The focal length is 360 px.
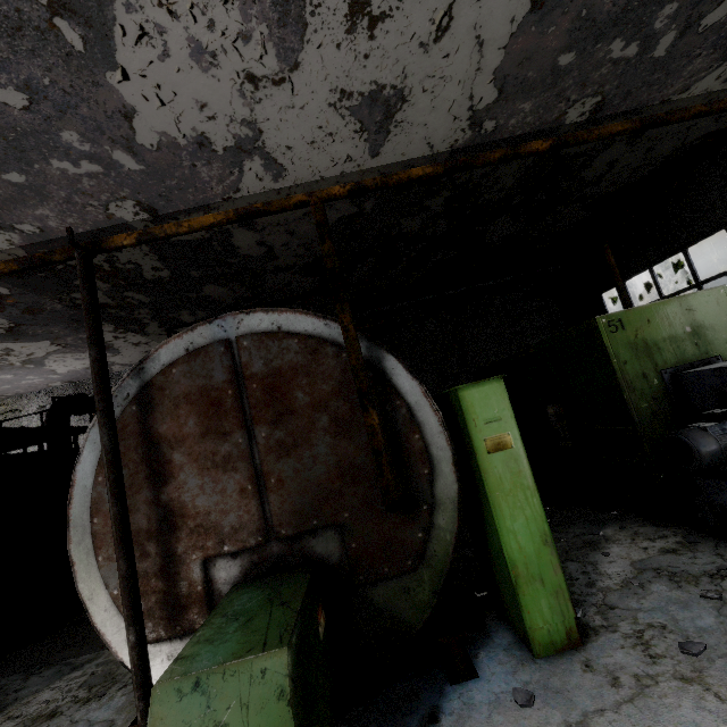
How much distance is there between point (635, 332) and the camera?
522cm

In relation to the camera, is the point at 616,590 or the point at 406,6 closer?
the point at 616,590

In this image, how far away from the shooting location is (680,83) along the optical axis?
6707mm

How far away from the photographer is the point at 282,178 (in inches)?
258

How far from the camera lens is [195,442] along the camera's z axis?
11.2ft

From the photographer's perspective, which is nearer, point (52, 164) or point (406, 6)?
point (406, 6)

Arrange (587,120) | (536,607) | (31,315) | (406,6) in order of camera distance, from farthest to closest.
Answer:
(31,315), (587,120), (406,6), (536,607)

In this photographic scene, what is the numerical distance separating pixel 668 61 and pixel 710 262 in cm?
1818

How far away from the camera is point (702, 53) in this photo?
613 centimetres

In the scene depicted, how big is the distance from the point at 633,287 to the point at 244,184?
82.1 ft

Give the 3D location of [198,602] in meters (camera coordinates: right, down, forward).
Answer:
(-1.45, 2.10, 3.19)

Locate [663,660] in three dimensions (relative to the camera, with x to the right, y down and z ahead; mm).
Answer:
(2347, 2321, 2840)

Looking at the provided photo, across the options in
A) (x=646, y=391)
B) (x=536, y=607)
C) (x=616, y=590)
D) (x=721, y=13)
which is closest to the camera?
(x=536, y=607)

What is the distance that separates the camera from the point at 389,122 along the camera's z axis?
19.3ft

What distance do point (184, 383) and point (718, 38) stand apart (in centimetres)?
956

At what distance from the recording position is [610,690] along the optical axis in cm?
270

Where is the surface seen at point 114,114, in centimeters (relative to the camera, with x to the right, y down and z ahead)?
(-319, -319, 465)

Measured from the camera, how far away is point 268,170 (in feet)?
20.6

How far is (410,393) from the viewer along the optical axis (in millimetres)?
3529

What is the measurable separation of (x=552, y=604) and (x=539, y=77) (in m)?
7.23

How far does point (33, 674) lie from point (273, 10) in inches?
368

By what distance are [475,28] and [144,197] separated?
557cm

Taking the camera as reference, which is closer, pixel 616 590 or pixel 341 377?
pixel 341 377
